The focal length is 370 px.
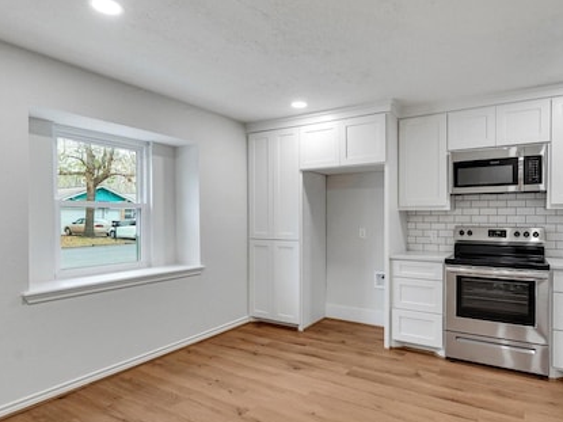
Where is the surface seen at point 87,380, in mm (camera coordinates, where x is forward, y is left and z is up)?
(2964, 1527, -1347)

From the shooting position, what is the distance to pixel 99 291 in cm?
309

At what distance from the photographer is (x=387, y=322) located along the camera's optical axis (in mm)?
3618

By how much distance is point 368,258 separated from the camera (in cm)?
448

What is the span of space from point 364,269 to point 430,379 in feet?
5.64

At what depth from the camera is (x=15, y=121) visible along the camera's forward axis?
2.62m

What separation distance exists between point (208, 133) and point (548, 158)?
330cm

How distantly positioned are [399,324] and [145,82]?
3242 millimetres

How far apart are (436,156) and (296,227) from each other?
5.49 feet

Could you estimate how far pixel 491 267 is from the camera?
122 inches

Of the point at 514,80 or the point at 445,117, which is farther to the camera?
the point at 445,117

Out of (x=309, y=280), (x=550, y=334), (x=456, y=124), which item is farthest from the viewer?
(x=309, y=280)

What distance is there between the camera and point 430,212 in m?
3.98

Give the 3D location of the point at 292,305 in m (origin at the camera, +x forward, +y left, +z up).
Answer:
(4.30, -0.14, -1.12)

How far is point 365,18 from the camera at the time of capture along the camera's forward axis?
85.4 inches

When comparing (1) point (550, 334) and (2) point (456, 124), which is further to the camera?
(2) point (456, 124)

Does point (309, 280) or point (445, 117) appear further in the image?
point (309, 280)

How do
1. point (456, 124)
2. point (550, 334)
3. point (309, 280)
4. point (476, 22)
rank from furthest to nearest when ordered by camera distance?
point (309, 280) → point (456, 124) → point (550, 334) → point (476, 22)

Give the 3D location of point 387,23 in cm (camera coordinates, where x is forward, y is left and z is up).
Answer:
(222, -64, 111)

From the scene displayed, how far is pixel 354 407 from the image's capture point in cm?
252

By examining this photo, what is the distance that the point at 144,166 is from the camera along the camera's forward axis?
395cm

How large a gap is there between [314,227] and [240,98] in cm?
173

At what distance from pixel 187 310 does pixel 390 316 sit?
207 cm
